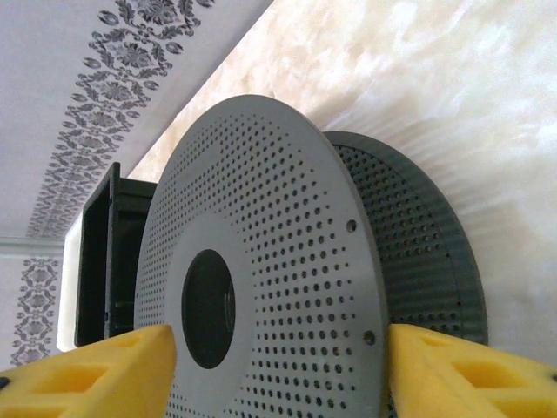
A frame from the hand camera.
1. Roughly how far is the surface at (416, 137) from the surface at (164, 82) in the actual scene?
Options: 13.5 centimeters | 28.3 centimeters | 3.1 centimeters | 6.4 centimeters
28.3 centimeters
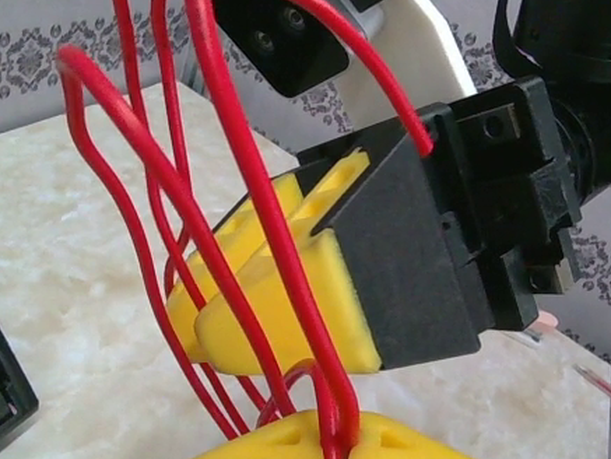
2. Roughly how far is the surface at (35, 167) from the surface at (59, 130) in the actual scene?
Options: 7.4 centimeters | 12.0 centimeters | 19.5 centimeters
7.4 centimeters
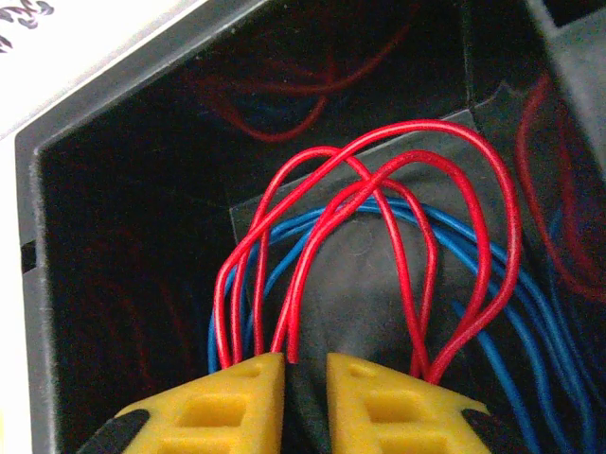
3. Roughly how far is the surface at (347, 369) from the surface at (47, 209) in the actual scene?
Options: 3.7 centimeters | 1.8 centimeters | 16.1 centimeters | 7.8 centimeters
7.8 centimeters
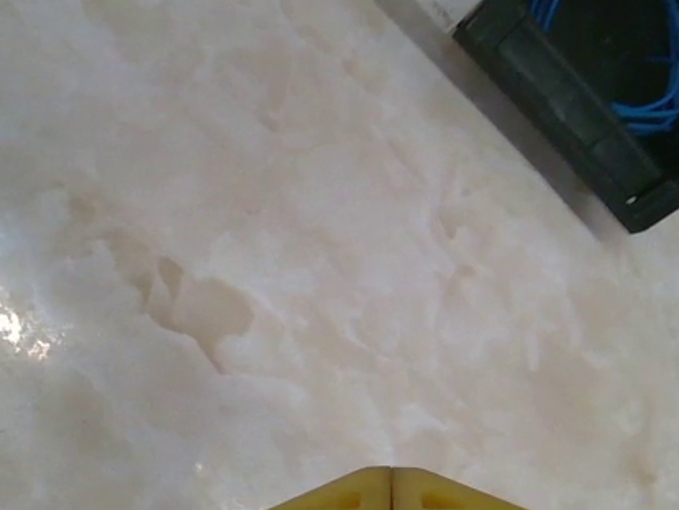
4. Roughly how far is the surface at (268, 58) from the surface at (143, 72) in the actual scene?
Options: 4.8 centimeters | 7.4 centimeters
4.8 centimeters
